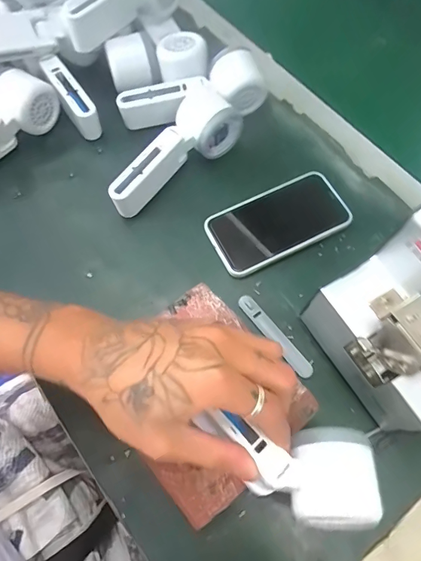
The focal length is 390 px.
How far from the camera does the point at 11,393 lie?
507 millimetres

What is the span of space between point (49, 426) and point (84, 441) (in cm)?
17.7

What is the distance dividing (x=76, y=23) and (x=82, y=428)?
1.341 feet

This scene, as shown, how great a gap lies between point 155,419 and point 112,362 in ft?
0.136

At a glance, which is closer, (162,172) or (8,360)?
(8,360)

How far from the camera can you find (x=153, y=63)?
0.438 metres

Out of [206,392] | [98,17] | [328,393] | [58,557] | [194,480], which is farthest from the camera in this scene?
[98,17]

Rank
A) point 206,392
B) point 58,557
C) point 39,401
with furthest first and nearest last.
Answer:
point 39,401 → point 58,557 → point 206,392

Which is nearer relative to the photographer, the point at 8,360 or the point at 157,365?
the point at 157,365

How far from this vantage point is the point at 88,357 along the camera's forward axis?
23.5 cm

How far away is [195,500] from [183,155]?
0.327 meters

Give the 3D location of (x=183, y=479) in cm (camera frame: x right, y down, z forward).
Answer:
(-2.0, 14.7, 28.8)

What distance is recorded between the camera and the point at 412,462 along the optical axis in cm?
33.1

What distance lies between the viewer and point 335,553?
30.6cm

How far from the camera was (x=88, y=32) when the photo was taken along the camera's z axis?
442 millimetres

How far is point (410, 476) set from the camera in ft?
1.075

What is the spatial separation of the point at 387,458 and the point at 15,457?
1.283 feet

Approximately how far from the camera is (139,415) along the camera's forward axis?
0.226m

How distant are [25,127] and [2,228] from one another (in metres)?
0.117

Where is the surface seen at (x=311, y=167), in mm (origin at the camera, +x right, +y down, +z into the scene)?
(112, -125, 434)

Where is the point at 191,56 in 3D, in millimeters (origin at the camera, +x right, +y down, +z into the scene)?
(-22, -255, 446)

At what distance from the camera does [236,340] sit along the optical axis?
244 mm

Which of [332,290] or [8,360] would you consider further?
[332,290]
